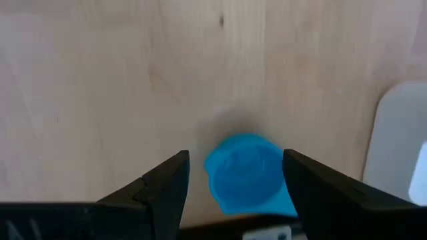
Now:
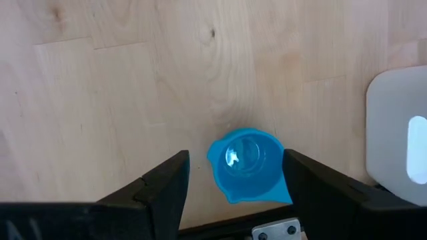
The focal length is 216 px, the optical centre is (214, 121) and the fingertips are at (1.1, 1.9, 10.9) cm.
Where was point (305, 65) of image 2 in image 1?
[320, 67]
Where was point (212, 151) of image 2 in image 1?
[210, 161]
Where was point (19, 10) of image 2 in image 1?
out of view
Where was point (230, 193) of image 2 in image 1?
[225, 203]
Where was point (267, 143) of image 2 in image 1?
[270, 155]
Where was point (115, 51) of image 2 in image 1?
[101, 31]
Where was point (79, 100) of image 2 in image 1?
[54, 88]
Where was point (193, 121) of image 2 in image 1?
[190, 122]
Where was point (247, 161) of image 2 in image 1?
[246, 169]
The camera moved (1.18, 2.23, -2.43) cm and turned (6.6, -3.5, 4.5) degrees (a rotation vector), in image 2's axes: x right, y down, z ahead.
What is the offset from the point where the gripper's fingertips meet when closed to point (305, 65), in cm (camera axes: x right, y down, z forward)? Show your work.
In image 1: (320, 67)
Lens distortion: small
Corrected for the turn = (320, 67) rotated by (-6.6, 3.5, -4.5) degrees = (330, 83)
Disparity in x = 330 - 305 = 25 px
Pixels from centre = 330 - 214 = 116 px
Depth = (focal length · move right - pixels from centre · move ahead) / disparity = (216 · 1.18 - 116 · (-2.43)) / 25 = (254.88 - (-281.88)) / 25 = 536.76 / 25 = 21.5 cm
Right of the camera = (x - centre x) · depth / focal length = (305 - 214) · 21.5 / 216 = 9.1 cm
Down from the camera = (y - centre y) · depth / focal length = (65 - 121) · 21.5 / 216 = -5.6 cm
Offset = (right, down, depth) - fingertips = (9.1, -5.6, 21.5) - (1.1, 1.9, 10.9) = (8.0, -7.5, 10.6) cm
Between the fingers? no
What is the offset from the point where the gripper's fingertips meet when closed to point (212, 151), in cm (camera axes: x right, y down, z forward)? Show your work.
In image 1: (210, 161)
Lens distortion: small
Corrected for the turn = (210, 161) rotated by (-6.6, 3.5, -4.5) degrees = (228, 187)
Disparity in y = 187 - 151 = 36 px
Pixels from centre = 187 - 121 = 66 px
Depth = (focal length · move down - pixels from centre · move ahead) / disparity = (216 · 2.23 - 66 · (-2.43)) / 36 = (481.68 - (-160.38)) / 36 = 642.06 / 36 = 17.8 cm
Right of the camera = (x - centre x) · depth / focal length = (212 - 214) · 17.8 / 216 = -0.2 cm
Down from the camera = (y - centre y) · depth / focal length = (151 - 121) · 17.8 / 216 = 2.5 cm
Offset = (right, down, depth) - fingertips = (-0.2, 2.5, 17.8) - (1.1, 1.9, 10.9) = (-1.3, 0.6, 6.9) cm
Between the fingers? no
